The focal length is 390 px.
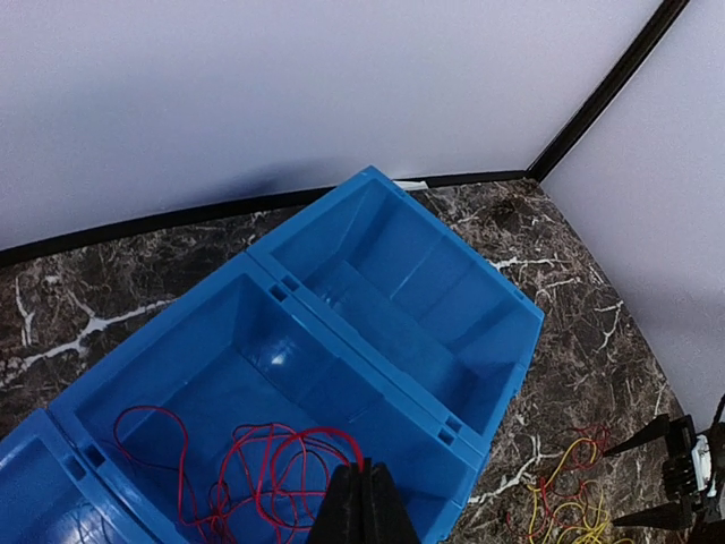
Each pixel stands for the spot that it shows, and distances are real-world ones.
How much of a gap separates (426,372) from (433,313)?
0.191 feet

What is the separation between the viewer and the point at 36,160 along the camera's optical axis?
0.244 m

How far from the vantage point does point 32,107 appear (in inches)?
8.11

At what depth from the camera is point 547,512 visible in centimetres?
32.1

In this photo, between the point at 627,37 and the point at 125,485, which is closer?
the point at 125,485

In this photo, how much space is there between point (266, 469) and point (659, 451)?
57.4 centimetres

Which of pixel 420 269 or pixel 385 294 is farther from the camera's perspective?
pixel 385 294

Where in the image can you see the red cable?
[321,430]

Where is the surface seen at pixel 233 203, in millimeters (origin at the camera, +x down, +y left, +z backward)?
(-81, 137, -428)

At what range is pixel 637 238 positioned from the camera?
0.605 m

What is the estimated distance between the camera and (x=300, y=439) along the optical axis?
0.286m

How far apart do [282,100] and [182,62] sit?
4.25 inches

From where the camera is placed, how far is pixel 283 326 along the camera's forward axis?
0.793 ft

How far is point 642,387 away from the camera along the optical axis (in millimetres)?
486

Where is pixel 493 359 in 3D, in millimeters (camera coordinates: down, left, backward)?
(85, -139, -361)

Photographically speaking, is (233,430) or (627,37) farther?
(627,37)

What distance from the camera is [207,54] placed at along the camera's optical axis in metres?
0.261

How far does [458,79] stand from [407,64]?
0.297ft
